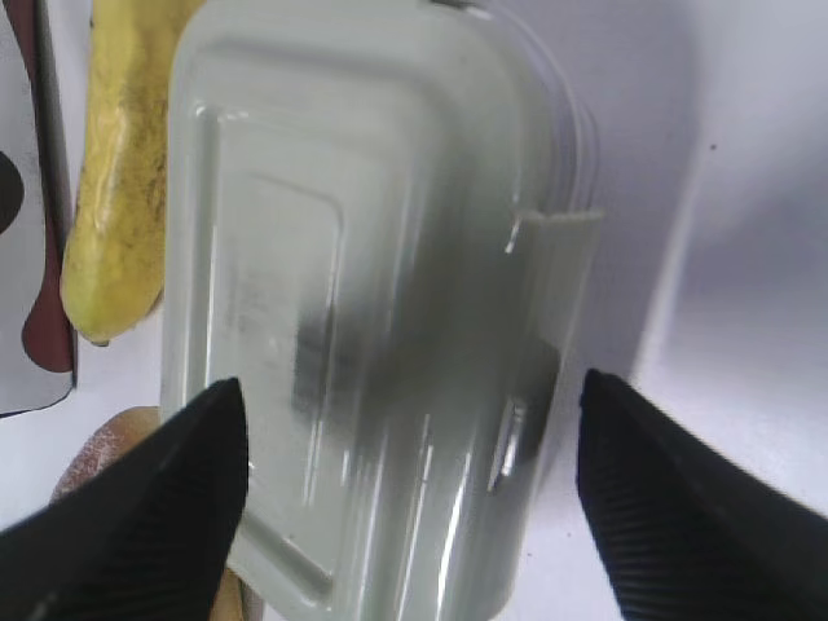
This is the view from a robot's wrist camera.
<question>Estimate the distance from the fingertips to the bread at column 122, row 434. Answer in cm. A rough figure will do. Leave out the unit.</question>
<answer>18</answer>
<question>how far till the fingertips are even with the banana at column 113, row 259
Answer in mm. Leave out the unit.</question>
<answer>123</answer>
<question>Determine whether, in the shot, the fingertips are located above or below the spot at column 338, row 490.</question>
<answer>Above.</answer>
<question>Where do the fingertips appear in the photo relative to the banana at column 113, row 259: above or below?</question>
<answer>Below.</answer>
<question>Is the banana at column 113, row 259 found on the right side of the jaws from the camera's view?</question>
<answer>No.</answer>
